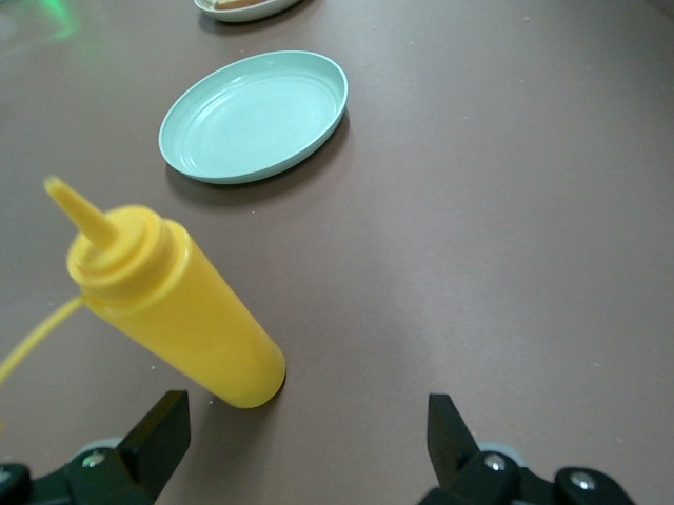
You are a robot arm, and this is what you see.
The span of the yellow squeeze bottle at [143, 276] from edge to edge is 1.8 in.
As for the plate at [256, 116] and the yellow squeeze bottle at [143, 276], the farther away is the plate.
